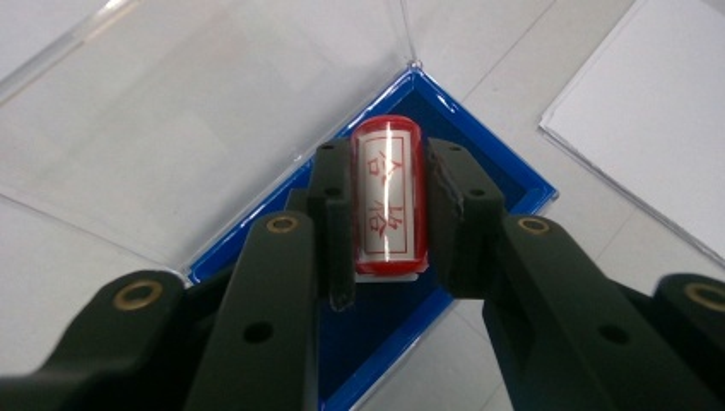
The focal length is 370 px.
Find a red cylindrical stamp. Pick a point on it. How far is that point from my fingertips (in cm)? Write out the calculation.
Where the fingertips would meet: at (378, 189), depth ~ 10.8 cm
Red cylindrical stamp: at (389, 175), depth ~ 10.3 cm
Ahead = object depth - fingertip depth = 10.3 - 10.8 = -0.5 cm
Right of the fingertips ~ 0.3 cm
Down from the fingertips ~ -0.4 cm
Distance = sqrt(ahead**2 + right**2 + down**2) = sqrt((-0.5)**2 + 0.3**2 + (-0.4)**2) = 0.7 cm
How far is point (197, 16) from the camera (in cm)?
19.1
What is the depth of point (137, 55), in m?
0.187
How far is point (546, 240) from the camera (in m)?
0.075
